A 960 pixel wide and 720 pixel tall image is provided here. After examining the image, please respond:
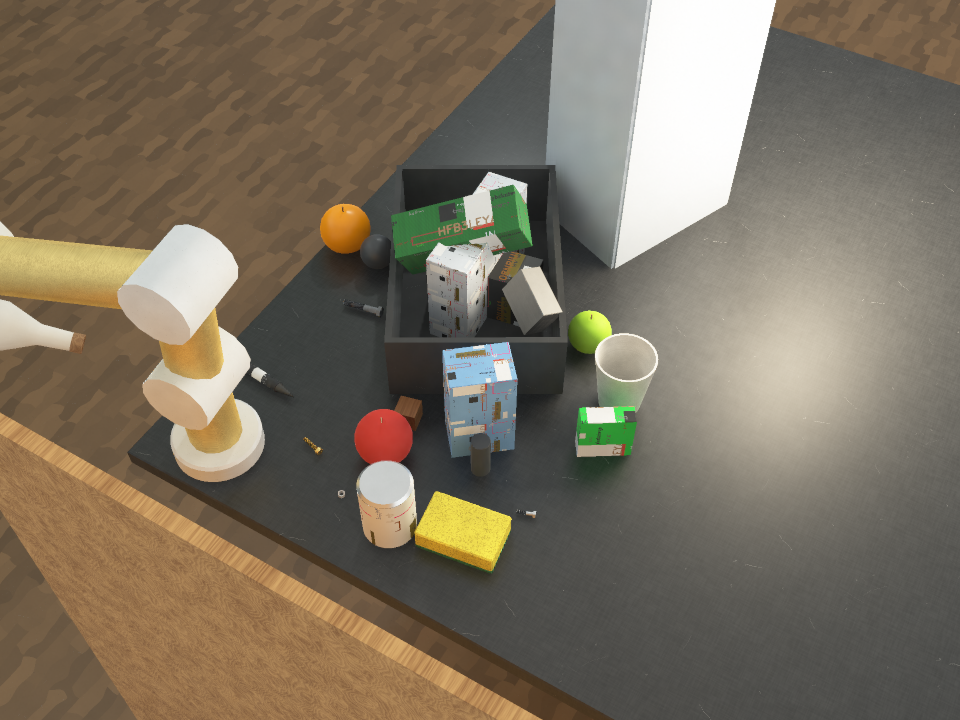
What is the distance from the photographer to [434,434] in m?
1.58

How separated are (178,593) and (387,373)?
0.49 metres

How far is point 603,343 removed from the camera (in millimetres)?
1562

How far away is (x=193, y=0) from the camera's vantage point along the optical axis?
3.93 metres

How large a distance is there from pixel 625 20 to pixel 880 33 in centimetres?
271.8

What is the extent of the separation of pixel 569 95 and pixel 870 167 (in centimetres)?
64.4

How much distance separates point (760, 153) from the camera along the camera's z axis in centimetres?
198.0

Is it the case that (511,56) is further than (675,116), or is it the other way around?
(511,56)

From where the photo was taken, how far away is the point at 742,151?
1983mm

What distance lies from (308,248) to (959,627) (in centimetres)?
216.6

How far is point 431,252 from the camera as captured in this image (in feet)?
5.19

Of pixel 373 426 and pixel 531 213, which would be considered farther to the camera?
pixel 531 213

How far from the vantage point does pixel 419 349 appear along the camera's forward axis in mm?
1550

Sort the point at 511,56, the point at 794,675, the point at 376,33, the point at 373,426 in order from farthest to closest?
the point at 376,33 > the point at 511,56 > the point at 373,426 > the point at 794,675

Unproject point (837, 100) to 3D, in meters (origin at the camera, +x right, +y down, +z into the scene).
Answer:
(0.684, -0.497, 2.077)

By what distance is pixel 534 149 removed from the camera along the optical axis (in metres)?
1.99

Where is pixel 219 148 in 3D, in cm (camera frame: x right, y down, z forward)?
(-81.8, -66.4, 340.9)
